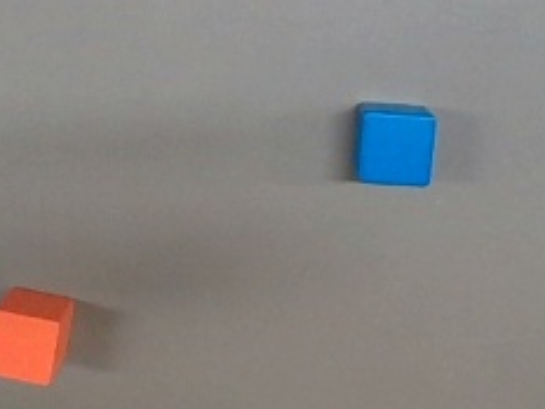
Input: In the camera image, which way should you not move to go from the orange-red cube at pixel (31, 323) toward the blue block at pixel (395, 135), right or left?
Output: left
Input: If a horizontal line sweeps up the photo from its bottom edge, which would it touch first, the blue block at pixel (395, 135) or the orange-red cube at pixel (31, 323)?
Output: the orange-red cube
Input: Which way, right or left, should the view swing so the shot moves off the orange-red cube at pixel (31, 323) and onto the blue block at pixel (395, 135)?
Output: right
